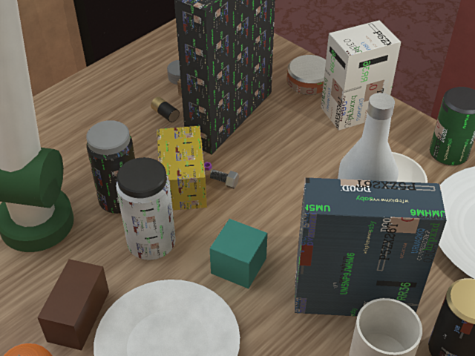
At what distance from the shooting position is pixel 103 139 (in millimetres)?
1002

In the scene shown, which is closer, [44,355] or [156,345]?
[44,355]

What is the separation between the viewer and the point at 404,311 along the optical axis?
882 mm

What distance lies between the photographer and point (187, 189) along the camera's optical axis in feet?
3.500

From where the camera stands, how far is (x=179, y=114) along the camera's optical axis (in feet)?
4.084

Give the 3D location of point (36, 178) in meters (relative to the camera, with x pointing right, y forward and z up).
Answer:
(-0.275, 0.951, -0.001)

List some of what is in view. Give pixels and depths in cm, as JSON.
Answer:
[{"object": "can", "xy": [454, 127], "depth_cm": 110.3}, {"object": "box", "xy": [365, 243], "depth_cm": 84.6}]

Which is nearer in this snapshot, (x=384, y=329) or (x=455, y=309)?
(x=455, y=309)

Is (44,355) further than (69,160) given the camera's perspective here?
No

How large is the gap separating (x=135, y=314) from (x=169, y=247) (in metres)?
0.118

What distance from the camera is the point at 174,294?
0.974 m

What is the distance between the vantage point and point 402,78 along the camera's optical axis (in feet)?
8.202

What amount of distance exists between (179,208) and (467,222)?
0.450 meters

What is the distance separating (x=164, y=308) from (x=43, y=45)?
53.39 inches

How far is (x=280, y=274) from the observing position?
1012 mm

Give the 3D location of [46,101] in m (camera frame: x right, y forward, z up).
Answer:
(-0.354, 1.286, 0.142)

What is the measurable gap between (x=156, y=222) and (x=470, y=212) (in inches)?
19.37

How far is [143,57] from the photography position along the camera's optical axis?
4.522 feet
